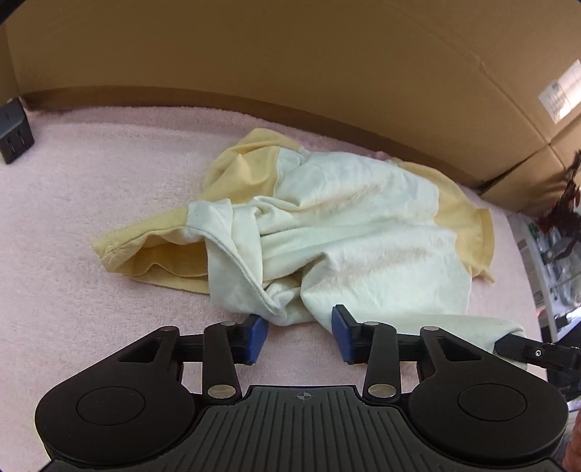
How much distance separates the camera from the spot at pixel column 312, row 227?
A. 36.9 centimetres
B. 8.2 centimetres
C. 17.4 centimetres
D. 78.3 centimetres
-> C
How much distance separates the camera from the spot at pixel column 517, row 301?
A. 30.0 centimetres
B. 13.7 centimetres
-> A
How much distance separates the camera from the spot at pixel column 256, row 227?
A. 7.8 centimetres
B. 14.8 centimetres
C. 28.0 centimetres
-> B
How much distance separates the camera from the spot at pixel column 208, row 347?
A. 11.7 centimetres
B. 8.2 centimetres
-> B
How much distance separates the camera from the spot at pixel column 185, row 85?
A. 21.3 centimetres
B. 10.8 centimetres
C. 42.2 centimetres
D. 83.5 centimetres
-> A
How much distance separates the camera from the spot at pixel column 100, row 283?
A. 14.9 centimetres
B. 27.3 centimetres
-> A
